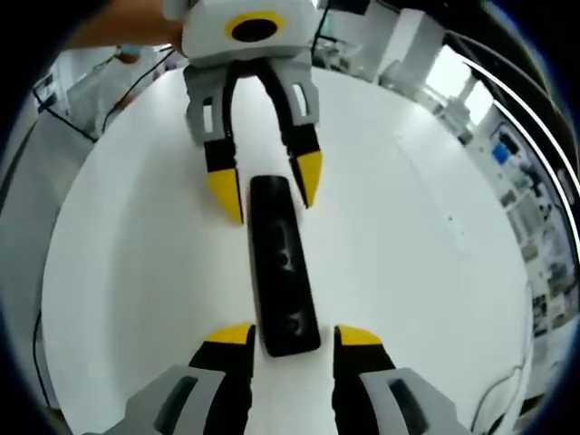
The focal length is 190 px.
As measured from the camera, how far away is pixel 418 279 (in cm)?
18.0

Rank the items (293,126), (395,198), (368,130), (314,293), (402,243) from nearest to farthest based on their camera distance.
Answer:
1. (293,126)
2. (314,293)
3. (402,243)
4. (395,198)
5. (368,130)

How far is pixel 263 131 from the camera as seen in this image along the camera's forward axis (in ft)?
0.794

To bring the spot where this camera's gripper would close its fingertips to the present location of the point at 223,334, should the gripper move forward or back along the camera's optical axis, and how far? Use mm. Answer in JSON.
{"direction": "back", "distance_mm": 45}

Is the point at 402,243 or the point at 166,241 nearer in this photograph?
the point at 166,241

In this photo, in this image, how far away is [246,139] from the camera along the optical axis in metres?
0.228

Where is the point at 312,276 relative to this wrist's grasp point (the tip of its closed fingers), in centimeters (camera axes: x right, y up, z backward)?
(0.6, 1.5, -3.4)

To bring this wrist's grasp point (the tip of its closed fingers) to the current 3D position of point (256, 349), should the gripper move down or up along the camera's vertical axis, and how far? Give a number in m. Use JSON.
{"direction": "down", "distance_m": 0.038}

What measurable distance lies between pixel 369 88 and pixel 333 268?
2.147 ft

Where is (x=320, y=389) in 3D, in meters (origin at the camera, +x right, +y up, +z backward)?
(0.024, -0.132, -0.118)

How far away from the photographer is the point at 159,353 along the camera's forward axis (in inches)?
4.10

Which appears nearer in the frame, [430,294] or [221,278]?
[221,278]

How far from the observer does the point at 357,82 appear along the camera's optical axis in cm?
49.5

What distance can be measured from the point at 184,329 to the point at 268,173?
17.6cm

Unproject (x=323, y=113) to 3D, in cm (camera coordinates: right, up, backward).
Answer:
(5.9, 21.3, -30.1)

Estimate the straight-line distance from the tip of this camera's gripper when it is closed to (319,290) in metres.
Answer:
0.032

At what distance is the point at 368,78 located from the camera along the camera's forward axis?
152.9cm

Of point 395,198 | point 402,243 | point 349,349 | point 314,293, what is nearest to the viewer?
point 349,349

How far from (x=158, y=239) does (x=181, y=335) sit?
3.51 inches

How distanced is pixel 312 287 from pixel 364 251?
0.222ft

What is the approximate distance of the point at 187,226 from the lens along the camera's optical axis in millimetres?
160

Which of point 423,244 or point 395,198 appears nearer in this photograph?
point 423,244

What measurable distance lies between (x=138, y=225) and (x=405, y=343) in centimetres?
29.6

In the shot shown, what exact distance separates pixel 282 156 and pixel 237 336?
0.660ft

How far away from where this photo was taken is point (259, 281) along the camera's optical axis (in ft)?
0.458

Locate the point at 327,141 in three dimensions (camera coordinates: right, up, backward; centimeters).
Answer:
(5.3, 12.9, -25.6)

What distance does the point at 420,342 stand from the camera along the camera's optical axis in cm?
14.6
